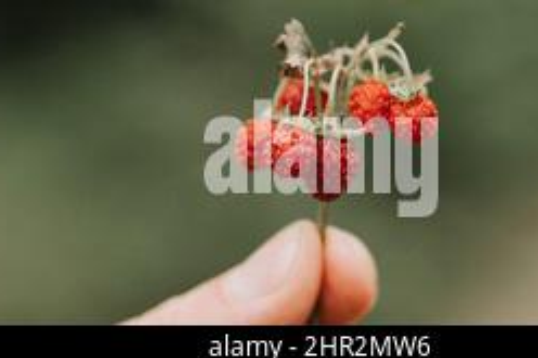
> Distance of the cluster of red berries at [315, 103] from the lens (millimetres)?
379 millimetres
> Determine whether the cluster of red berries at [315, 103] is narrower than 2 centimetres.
no
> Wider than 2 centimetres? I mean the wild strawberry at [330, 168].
no
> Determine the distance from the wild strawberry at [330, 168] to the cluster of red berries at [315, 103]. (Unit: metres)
0.012 metres
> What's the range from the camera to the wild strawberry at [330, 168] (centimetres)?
37.9 centimetres
